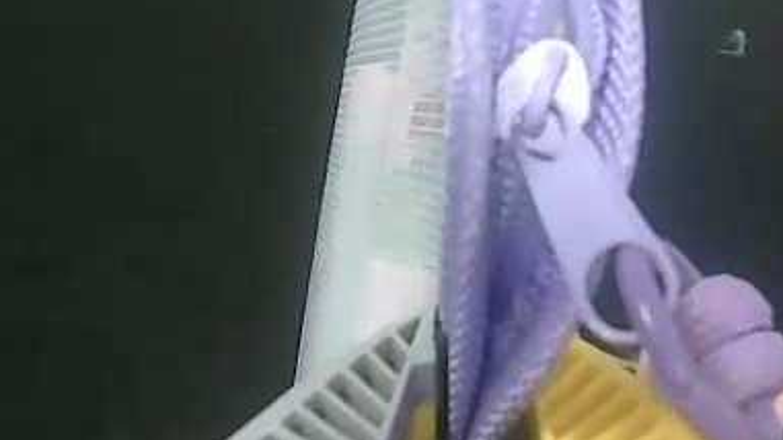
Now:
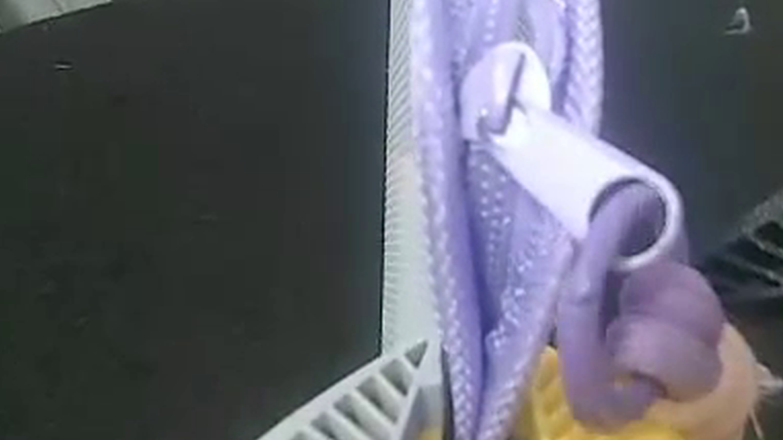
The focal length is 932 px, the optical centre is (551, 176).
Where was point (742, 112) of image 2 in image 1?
[722, 137]
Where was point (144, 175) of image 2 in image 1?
[95, 51]
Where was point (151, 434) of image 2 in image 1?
[53, 339]
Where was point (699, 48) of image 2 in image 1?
[693, 60]
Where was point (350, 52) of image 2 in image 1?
out of view
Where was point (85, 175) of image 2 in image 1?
[30, 35]
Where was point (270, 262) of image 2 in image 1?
[215, 179]
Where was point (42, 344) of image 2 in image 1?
out of view
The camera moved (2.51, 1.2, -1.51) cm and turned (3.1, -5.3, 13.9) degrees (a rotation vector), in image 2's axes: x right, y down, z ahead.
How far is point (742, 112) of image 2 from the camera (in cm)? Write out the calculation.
In image 1: (722, 137)
Lens distortion: small
Corrected for the turn = (722, 137) rotated by (-3.1, 5.3, -13.9) degrees = (803, 135)
Shift in x = 803 - 742 = 61 px
Pixels from centre = 803 - 551 = 252 px
Depth = (focal length × move right - pixels from centre × move ahead) / shift = (932 × 2.51 - 252 × (-1.51)) / 61 = (2339.32 - (-380.52)) / 61 = 2719.84 / 61 = 44.6 cm
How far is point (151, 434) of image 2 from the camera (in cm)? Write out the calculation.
In image 1: (53, 339)
Lens distortion: small
Corrected for the turn = (53, 339) rotated by (-3.1, 5.3, -13.9) degrees = (209, 485)
Shift in x = 209 - 151 = 58 px
Pixels from centre = 209 - 551 = -342 px
Depth = (focal length × move right - pixels from centre × move ahead) / shift = (932 × 2.51 - (-342) × (-1.51)) / 58 = (2339.32 - 516.42) / 58 = 1822.9 / 58 = 31.4 cm
